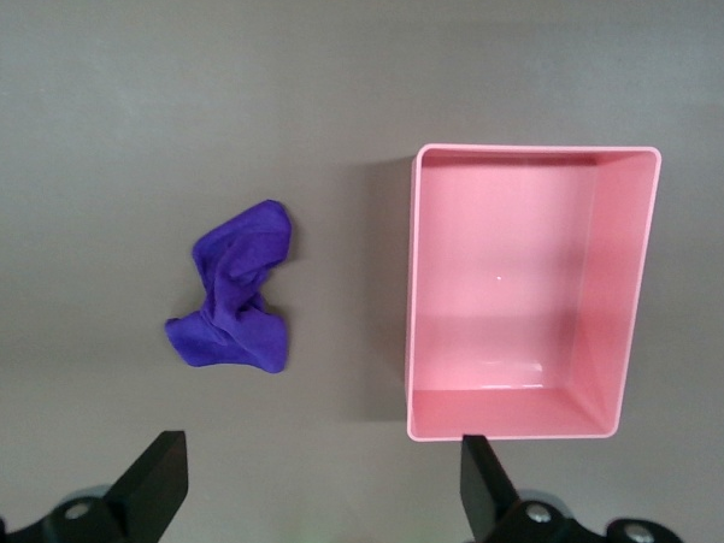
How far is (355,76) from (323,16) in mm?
71

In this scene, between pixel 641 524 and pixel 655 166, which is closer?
pixel 641 524

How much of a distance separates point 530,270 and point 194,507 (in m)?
0.561

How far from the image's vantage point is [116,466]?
62.7 cm

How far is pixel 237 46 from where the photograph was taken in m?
0.508

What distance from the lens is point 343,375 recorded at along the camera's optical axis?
60.7cm

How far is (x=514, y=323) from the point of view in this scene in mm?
597

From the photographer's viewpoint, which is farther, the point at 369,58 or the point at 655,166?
the point at 369,58

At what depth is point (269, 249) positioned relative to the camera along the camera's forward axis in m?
0.530

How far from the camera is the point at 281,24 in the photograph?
19.87 inches

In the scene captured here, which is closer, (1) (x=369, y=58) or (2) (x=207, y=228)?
(1) (x=369, y=58)

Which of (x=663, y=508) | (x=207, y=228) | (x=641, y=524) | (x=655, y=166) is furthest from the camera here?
(x=663, y=508)

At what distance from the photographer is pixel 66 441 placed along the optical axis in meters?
0.614

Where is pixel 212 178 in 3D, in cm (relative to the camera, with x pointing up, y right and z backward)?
(10.8, -17.4, -54.2)

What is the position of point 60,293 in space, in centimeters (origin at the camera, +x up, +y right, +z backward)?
(-2.7, -37.0, -56.6)

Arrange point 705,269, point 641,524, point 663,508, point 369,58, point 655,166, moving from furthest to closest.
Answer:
point 663,508, point 705,269, point 369,58, point 655,166, point 641,524

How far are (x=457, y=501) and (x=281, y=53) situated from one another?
2.066 ft

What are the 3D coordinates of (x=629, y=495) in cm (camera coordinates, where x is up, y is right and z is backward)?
(-32.5, 38.8, -67.0)

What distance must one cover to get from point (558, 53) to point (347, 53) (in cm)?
23.7

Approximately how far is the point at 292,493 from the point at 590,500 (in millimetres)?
431

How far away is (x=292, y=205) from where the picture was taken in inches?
21.77

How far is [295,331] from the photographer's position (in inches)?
23.30

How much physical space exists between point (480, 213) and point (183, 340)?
39.0 centimetres
